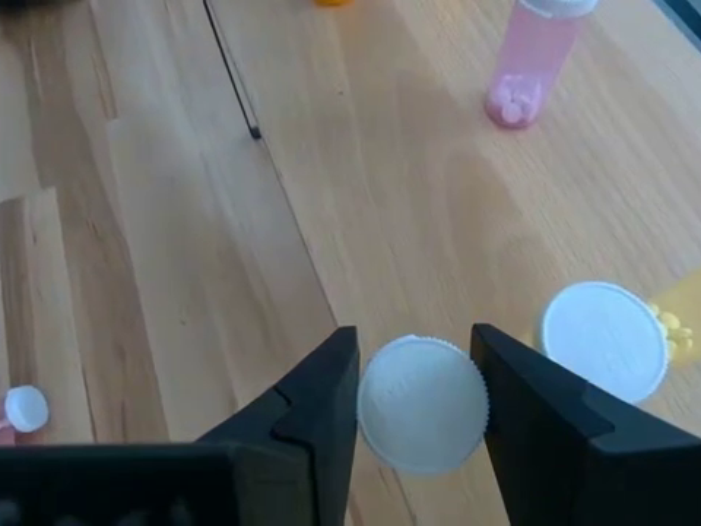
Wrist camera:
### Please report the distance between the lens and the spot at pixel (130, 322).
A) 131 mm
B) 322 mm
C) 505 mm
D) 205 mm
B

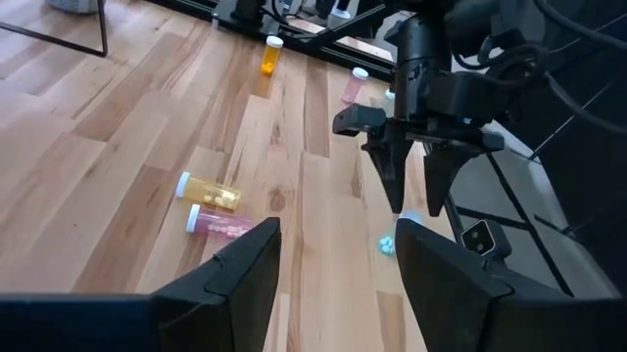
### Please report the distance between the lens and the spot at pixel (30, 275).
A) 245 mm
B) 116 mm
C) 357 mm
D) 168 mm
A

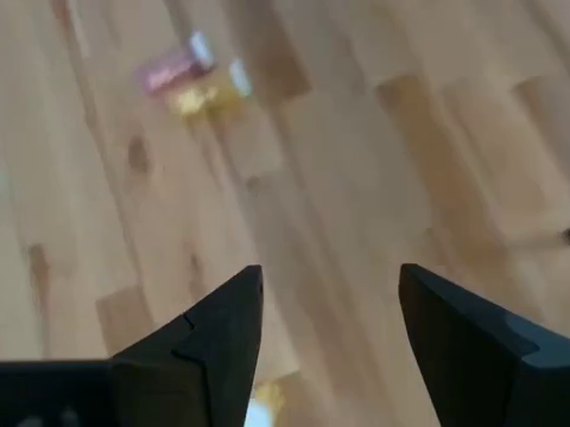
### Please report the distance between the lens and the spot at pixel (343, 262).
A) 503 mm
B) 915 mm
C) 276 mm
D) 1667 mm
C

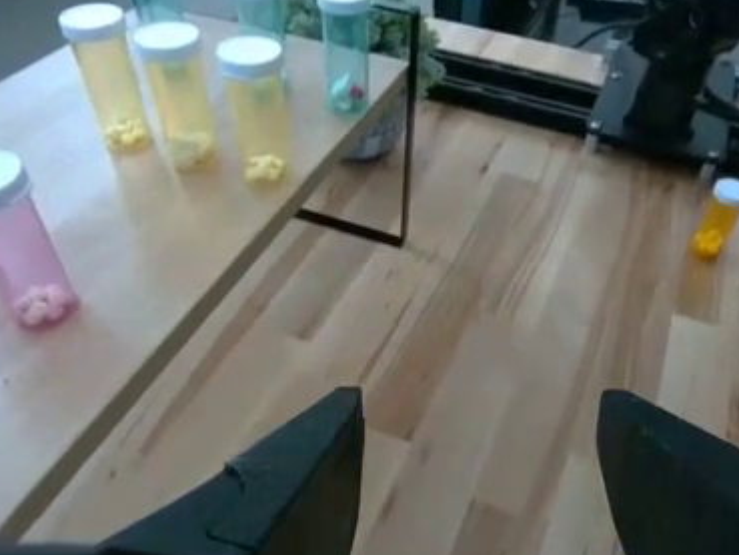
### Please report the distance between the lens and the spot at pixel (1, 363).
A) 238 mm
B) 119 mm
A

